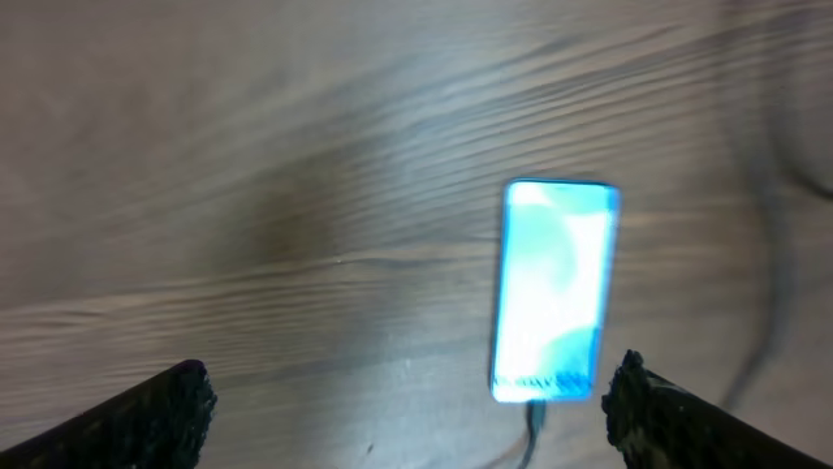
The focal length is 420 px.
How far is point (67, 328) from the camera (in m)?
0.273
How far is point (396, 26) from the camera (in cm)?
26.2
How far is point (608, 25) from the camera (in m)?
0.274
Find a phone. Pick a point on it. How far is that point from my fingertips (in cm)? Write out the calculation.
Where the fingertips would meet: pixel (413, 385), depth ~ 9.5 cm
Phone: pixel (560, 213), depth ~ 28.4 cm
Forward = object depth - fingertip depth = 28.4 - 9.5 = 18.9 cm
Right of the fingertips ~ 9.7 cm
Down from the fingertips ~ -4.9 cm
Straight-line distance = sqrt(forward**2 + right**2 + down**2) = sqrt(18.9**2 + 9.7**2 + (-4.9)**2) = 21.8 cm
